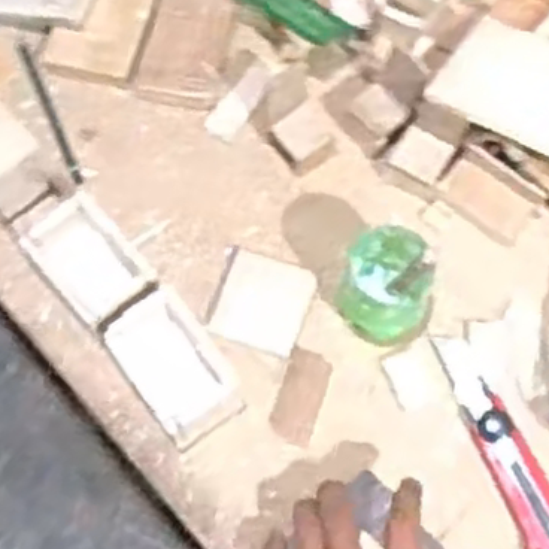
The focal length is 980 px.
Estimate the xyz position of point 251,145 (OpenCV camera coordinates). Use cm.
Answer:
(-1.9, -10.0, 75.8)

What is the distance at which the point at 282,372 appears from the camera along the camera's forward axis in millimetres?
686

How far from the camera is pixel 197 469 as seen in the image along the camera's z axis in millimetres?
666

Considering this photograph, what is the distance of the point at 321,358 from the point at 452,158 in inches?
6.85

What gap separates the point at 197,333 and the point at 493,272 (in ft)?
0.734

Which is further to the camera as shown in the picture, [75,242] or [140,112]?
[140,112]

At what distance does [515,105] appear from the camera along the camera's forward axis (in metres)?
0.712

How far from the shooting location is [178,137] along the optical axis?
763mm

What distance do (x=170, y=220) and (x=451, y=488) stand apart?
0.273 metres

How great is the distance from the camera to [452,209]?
28.95 inches

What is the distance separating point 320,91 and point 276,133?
0.068 meters

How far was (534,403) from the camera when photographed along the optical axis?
68.0cm

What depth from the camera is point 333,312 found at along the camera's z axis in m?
0.705

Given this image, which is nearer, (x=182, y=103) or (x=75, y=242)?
(x=75, y=242)

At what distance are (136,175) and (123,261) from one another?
0.100 m

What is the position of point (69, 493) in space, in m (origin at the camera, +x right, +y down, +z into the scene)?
(-0.309, 0.329, 1.455)

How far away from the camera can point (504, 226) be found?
28.60 inches

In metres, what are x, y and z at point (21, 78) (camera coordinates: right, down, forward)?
(-0.204, -0.159, 0.773)

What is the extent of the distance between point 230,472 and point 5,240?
9.44 inches

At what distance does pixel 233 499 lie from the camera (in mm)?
659

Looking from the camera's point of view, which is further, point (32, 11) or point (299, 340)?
point (32, 11)
